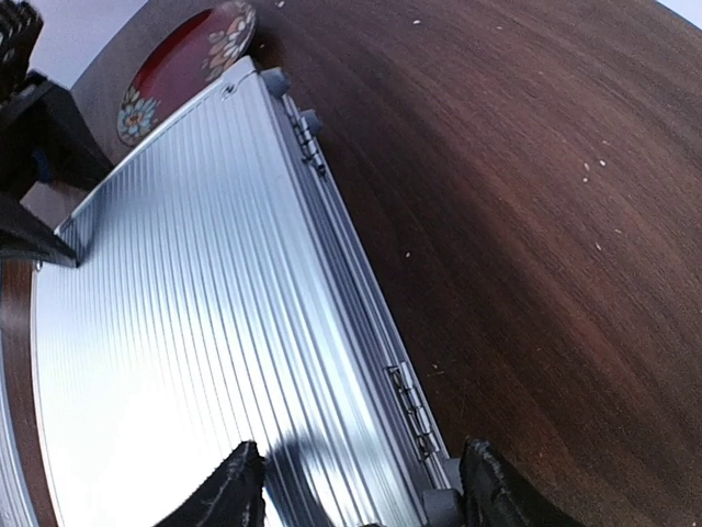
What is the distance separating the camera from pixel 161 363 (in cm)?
11.8

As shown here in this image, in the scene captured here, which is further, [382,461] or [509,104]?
[509,104]

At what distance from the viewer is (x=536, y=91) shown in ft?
0.518

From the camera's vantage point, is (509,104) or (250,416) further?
(509,104)

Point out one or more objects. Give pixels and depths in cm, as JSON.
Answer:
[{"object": "hinges", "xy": [408, 397], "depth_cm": 10.2}]

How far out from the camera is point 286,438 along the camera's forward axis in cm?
9.5

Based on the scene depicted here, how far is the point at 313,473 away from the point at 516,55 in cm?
21.0

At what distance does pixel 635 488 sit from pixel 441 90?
0.206 m

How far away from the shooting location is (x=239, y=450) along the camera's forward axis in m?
0.084

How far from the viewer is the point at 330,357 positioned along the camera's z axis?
96 mm

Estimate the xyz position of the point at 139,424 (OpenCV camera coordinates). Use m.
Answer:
(-0.083, 0.062, 0.116)

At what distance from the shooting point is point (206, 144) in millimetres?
139

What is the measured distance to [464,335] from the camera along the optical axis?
0.143 metres

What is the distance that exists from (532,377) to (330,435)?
0.084m

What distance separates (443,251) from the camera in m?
0.156

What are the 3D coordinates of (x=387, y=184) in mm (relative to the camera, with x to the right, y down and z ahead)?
(15, -36, 174)

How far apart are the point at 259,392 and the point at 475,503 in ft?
0.217

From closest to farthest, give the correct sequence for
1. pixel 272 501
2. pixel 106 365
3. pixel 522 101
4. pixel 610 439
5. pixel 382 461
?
pixel 272 501 → pixel 382 461 → pixel 610 439 → pixel 106 365 → pixel 522 101
